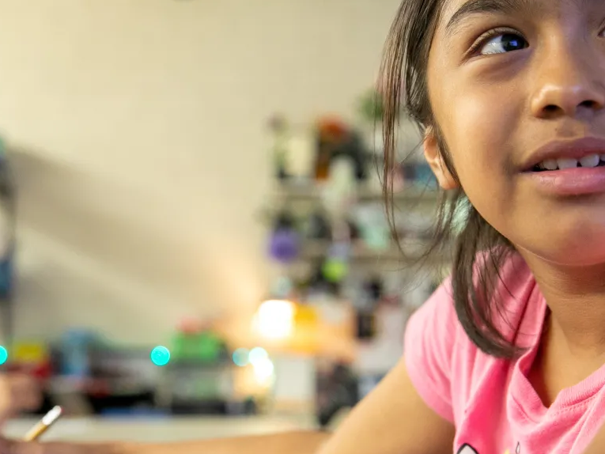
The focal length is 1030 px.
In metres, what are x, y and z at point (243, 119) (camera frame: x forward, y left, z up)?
(5.92, 0.34, 0.61)

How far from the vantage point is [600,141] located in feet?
2.02

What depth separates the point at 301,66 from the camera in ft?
19.6

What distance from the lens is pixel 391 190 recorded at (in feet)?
2.99

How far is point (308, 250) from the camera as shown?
5485 mm

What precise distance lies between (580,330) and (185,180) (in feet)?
17.2

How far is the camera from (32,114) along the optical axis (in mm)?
5822

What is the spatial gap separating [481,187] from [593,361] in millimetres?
159

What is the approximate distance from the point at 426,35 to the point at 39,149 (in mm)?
5274

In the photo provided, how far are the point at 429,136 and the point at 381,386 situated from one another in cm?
26

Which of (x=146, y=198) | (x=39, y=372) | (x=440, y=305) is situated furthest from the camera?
(x=146, y=198)

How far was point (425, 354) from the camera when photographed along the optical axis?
2.97ft

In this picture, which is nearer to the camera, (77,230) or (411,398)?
(411,398)

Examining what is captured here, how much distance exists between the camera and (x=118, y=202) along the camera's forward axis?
5841 mm

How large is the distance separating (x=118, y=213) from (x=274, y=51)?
1298 millimetres

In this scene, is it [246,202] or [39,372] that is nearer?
[39,372]

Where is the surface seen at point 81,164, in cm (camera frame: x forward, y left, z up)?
(583, 125, 35)

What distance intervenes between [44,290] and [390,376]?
5.03m

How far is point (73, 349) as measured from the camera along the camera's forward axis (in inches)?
211

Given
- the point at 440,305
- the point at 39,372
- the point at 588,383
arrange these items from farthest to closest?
1. the point at 39,372
2. the point at 440,305
3. the point at 588,383

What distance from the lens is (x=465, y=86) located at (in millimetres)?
686

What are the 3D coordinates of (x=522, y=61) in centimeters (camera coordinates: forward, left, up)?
(66, -14, 10)

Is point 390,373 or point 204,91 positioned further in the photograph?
point 204,91
